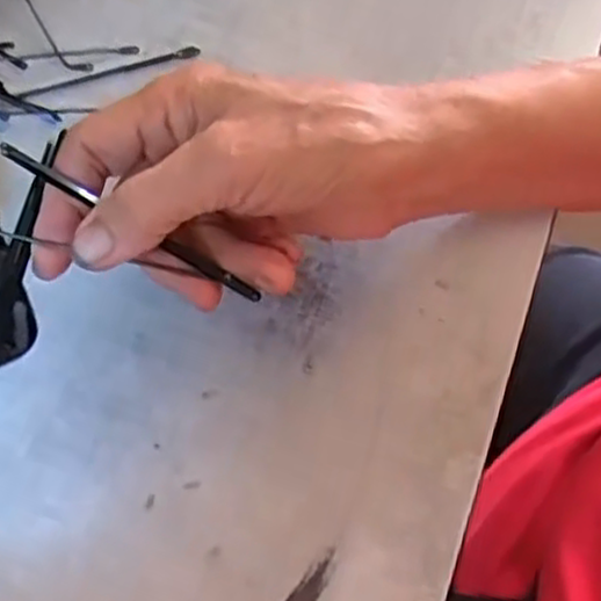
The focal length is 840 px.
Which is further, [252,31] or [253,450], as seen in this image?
[252,31]

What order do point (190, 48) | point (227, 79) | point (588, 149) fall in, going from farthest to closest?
1. point (190, 48)
2. point (588, 149)
3. point (227, 79)

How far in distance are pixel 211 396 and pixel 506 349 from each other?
113 millimetres

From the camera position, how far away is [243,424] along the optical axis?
310 millimetres

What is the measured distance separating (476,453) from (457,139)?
117 mm

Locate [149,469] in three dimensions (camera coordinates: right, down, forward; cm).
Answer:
(-5.5, 6.0, 30.4)

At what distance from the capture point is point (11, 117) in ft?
1.101

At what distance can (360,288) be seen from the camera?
328mm

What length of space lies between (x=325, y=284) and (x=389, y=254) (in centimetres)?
2.8

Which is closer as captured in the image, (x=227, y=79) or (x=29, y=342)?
(x=227, y=79)

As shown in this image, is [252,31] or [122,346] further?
[252,31]

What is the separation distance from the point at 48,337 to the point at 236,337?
0.234ft

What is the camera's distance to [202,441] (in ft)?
1.010

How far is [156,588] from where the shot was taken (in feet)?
0.966

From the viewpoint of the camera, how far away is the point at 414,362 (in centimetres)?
32.2

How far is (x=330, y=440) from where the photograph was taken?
12.21 inches

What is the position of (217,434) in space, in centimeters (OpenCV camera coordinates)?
(-3.1, 4.8, 30.9)

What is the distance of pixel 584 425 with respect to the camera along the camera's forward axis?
0.401 meters

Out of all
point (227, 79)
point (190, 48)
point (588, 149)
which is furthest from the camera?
point (190, 48)

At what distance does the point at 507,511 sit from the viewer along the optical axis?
15.30 inches

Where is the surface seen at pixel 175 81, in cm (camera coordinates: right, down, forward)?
(-4.1, -7.2, 27.1)

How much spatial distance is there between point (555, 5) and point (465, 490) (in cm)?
21.2

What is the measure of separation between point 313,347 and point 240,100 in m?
0.103
